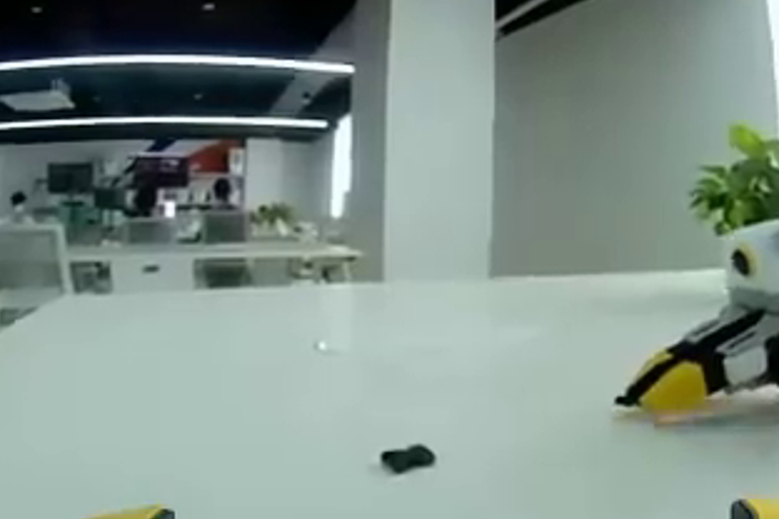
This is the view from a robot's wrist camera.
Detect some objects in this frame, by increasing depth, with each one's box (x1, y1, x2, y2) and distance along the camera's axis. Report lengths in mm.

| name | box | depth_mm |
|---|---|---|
| white cabinet | [110, 250, 195, 294] | 2175 |
| white office chair | [125, 217, 180, 247] | 4027 |
| green potted plant | [250, 202, 297, 237] | 4852 |

